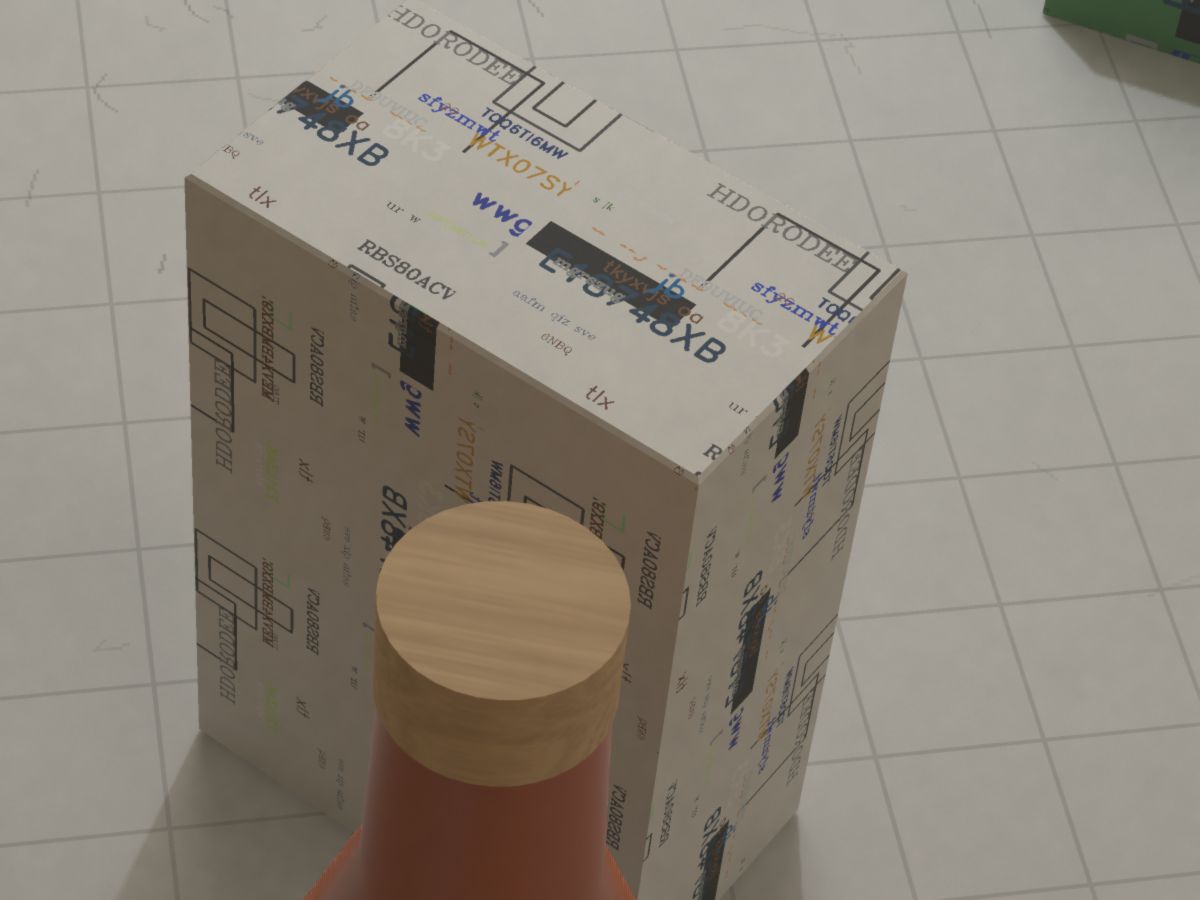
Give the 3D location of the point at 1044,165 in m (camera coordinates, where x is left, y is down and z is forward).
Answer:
(-0.105, -0.067, 0.787)

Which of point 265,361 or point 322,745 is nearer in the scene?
point 265,361

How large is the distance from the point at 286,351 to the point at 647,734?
8.8 centimetres

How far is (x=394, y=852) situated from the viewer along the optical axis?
41.4cm

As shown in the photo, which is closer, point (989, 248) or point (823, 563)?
point (823, 563)

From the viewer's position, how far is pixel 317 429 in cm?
56.8

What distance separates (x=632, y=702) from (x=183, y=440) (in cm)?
18.4

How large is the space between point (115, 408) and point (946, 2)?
0.240m

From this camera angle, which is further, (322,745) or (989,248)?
(989,248)

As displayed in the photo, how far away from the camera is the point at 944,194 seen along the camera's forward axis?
2.554 ft

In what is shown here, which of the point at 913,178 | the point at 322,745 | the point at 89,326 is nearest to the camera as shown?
the point at 322,745

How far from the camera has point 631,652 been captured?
1.805 ft

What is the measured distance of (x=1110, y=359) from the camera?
0.747 meters

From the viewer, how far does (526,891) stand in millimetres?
413

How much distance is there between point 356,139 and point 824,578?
11.6cm

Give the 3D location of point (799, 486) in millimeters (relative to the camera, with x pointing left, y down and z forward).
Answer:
(-33, 6, 554)

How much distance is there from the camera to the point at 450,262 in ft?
1.765

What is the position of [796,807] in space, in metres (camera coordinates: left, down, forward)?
(-0.039, 0.070, 0.657)

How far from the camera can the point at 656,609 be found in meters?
0.538

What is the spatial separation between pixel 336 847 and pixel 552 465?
0.142m

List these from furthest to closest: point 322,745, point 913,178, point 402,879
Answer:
point 913,178 > point 322,745 > point 402,879

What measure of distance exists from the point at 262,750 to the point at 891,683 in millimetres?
130

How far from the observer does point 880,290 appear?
1.775 feet
